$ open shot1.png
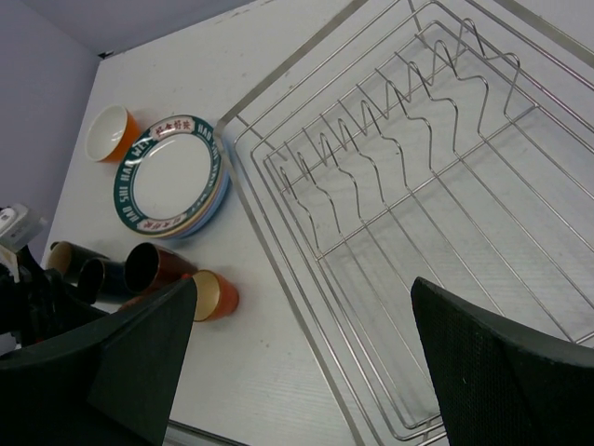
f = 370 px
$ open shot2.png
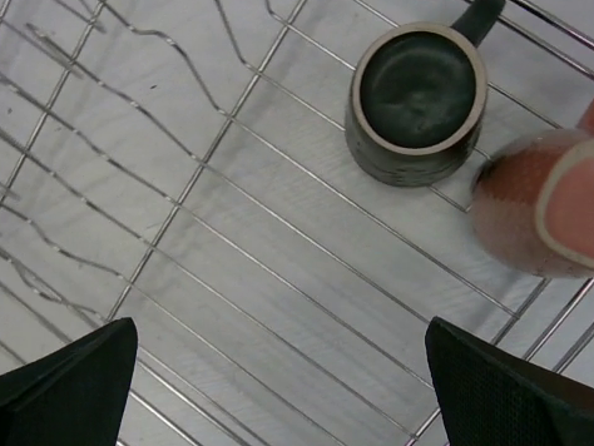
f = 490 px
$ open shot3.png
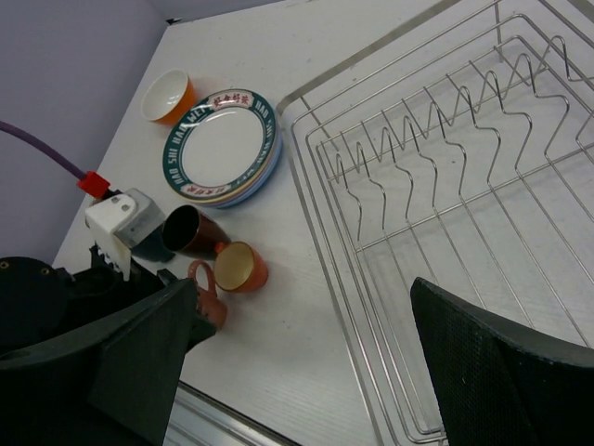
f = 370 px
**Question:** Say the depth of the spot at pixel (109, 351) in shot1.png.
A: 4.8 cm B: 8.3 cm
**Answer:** B

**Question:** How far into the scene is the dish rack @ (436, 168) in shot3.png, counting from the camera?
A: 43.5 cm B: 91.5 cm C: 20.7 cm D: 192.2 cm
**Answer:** A

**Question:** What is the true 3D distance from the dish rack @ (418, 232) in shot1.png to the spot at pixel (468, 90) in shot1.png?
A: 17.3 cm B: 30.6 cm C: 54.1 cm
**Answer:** A

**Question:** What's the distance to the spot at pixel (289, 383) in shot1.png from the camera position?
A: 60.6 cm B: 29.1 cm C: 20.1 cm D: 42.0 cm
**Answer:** D

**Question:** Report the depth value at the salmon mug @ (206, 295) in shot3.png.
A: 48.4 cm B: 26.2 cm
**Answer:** A

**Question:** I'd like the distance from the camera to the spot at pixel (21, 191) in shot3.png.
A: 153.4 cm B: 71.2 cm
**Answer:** B

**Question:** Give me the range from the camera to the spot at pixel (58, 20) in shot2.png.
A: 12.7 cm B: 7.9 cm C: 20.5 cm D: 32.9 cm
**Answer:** D

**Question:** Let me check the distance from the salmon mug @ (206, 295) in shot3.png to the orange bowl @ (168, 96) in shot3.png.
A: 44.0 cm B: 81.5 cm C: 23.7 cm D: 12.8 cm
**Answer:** A

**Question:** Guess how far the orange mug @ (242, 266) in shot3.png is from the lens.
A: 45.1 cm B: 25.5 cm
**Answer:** A

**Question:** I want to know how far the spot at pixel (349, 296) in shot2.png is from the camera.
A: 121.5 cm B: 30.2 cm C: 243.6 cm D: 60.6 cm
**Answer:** B

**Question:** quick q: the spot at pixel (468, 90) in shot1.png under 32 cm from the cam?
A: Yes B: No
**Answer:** B

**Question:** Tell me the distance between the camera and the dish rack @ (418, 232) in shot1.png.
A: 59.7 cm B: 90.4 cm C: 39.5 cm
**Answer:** C

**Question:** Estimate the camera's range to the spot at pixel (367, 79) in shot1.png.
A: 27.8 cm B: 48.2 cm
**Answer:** B

